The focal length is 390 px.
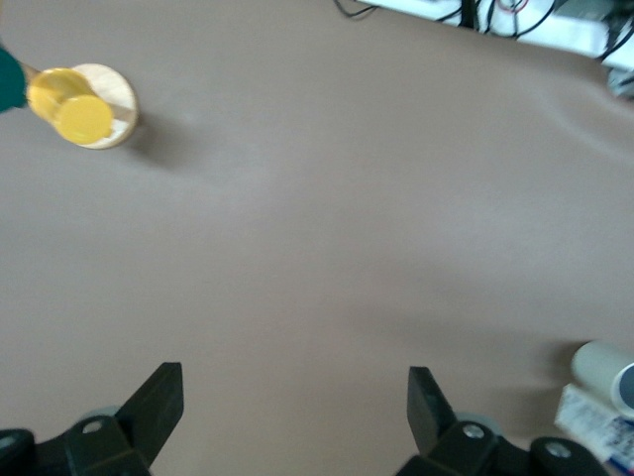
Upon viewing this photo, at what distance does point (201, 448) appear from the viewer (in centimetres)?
65.3

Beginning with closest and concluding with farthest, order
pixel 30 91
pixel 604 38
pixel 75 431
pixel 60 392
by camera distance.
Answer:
pixel 75 431, pixel 30 91, pixel 604 38, pixel 60 392

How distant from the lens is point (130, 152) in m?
0.613

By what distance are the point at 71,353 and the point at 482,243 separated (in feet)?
2.326

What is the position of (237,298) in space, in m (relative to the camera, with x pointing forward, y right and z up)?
(0.635, -0.137, -0.094)

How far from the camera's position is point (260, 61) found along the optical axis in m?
0.606

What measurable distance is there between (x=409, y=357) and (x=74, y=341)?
1.841 feet

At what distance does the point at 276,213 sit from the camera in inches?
24.59

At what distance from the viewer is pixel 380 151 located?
24.39 inches

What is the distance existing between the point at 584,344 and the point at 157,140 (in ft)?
2.594

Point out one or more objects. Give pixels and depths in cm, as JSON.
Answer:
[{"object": "cup", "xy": [605, 366], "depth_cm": 58.5}]

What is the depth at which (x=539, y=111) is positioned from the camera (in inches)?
24.37

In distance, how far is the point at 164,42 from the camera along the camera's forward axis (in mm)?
601

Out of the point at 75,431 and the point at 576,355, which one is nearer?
the point at 75,431

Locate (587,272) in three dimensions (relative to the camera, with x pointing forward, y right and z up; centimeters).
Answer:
(64.0, 45.1, -5.0)

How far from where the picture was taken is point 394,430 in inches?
25.81

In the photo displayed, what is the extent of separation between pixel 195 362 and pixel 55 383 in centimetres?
23.8
